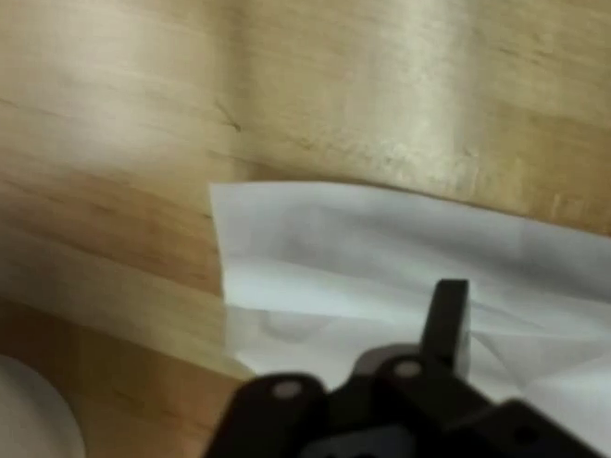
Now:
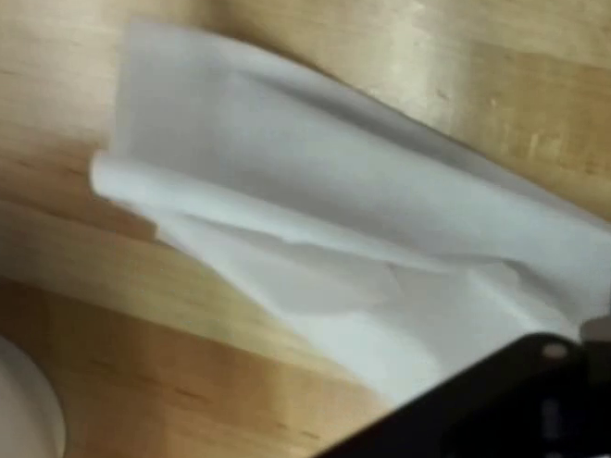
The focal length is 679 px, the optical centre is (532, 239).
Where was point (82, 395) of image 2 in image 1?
[104, 424]
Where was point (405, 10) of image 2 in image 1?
[434, 70]
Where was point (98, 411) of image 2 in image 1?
[119, 440]
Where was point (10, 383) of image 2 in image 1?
[37, 419]
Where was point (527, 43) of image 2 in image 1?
[553, 106]
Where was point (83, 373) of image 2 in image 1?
[106, 403]
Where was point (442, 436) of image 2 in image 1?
on the gripper
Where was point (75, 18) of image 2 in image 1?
[110, 63]
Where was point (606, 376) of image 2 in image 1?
on the gripper
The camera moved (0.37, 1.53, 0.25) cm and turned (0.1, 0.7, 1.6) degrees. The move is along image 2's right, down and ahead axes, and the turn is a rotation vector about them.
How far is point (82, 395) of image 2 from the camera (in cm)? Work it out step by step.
In image 1: (104, 424)
Lens distortion: small
Without the rotation = (104, 424) rotated by (-0.1, -0.7, -1.6) degrees = (98, 439)
Parallax in y = 439 − 395 = 44 px
Pixels from centre = 439 − 239 = 200 px
Depth = (focal length × move down − pixels from centre × move ahead) ÷ parallax = (679 × 1.53 − 200 × 0.25) ÷ 44 = (1038.87 − 50) ÷ 44 = 988.87 ÷ 44 = 22.5 cm
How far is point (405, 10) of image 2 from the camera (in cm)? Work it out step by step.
In image 1: (434, 70)
Lens distortion: small
Without the rotation = (434, 70) rotated by (-0.1, -0.7, -1.6) degrees = (421, 74)
Parallax in y = 74 − 10 = 64 px
Pixels from centre = 74 − 239 = -165 px
Depth = (focal length × move down − pixels from centre × move ahead) ÷ parallax = (679 × 1.53 − (-165) × 0.25) ÷ 64 = (1038.87 − (-41.25)) ÷ 64 = 1080.12 ÷ 64 = 16.9 cm
